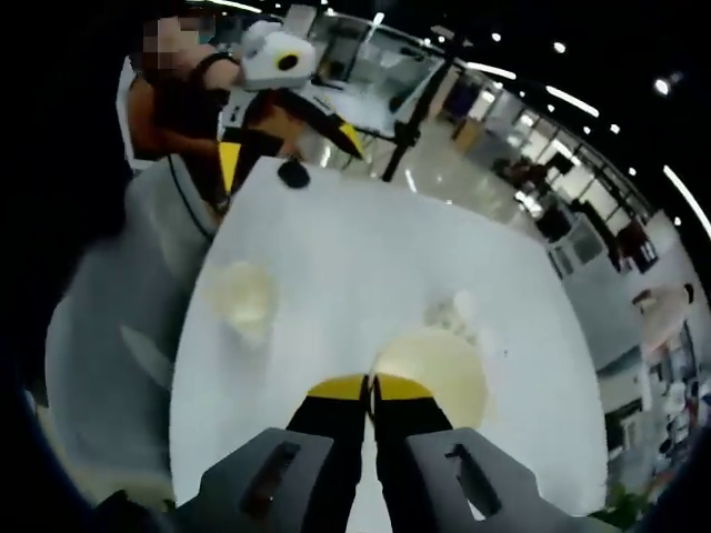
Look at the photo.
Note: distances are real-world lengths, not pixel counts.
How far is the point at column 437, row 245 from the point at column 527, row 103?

18.5 ft

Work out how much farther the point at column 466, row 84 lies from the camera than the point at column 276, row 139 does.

10.0 ft

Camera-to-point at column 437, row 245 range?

1.8 ft

